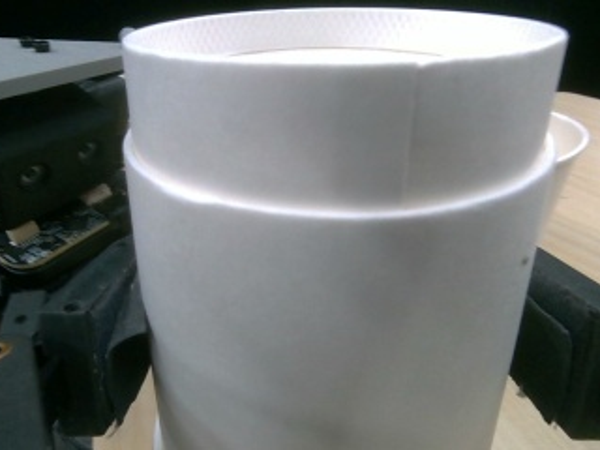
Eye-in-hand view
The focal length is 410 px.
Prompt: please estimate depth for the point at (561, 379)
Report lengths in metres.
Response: 0.073m.

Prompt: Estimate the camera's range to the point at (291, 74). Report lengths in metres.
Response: 0.039m.

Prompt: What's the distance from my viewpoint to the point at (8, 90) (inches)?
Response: 4.0in.

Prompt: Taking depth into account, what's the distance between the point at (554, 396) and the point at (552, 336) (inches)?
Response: 0.4in.

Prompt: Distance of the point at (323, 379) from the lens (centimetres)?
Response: 5.4cm.

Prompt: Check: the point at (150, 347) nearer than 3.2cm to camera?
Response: No.

